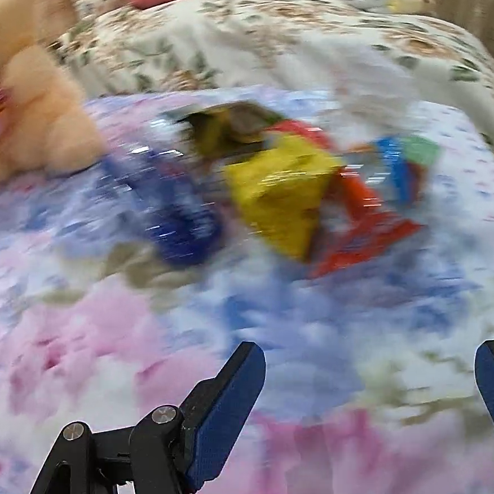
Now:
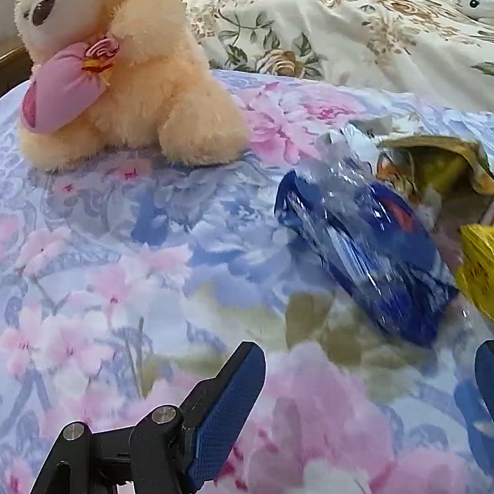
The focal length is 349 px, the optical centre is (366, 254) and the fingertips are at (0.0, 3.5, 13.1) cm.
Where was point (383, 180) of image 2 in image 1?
[171, 149]
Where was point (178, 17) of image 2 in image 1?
[49, 65]
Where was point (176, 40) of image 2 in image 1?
[48, 82]
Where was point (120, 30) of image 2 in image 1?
[8, 82]
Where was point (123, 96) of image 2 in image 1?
[20, 130]
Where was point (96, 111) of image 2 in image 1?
[3, 144]
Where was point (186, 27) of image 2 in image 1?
[60, 70]
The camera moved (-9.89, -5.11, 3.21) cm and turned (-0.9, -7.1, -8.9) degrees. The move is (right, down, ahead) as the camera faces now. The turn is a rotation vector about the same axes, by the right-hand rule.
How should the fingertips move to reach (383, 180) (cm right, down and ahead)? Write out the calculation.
In image 1: (171, 149)
Lens distortion: too large to triangulate
Depth by eye ≈ 17.2 cm
Right of the camera = (x - centre x) × depth / focal length = (383 - 366) × 17.2 / 349 = 0.8 cm
Down from the camera = (y - centre y) × depth / focal length = (180 - 254) × 17.2 / 349 = -3.6 cm
From the fingertips = (right, down, depth) - fingertips = (0.8, -3.6, 17.2) - (0.0, 3.5, 13.1) = (0.8, -7.1, 4.1) cm
Between the fingers? no
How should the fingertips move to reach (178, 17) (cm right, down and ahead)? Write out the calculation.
In image 1: (49, 65)
Lens distortion: too large to triangulate
Depth by eye ≈ 16.2 cm
Right of the camera ≈ -12.2 cm
Down from the camera ≈ -15.4 cm
From the fingertips = (right, down, depth) - fingertips = (-12.2, -15.4, 16.2) - (0.0, 3.5, 13.1) = (-12.2, -18.9, 3.1) cm
Between the fingers? no
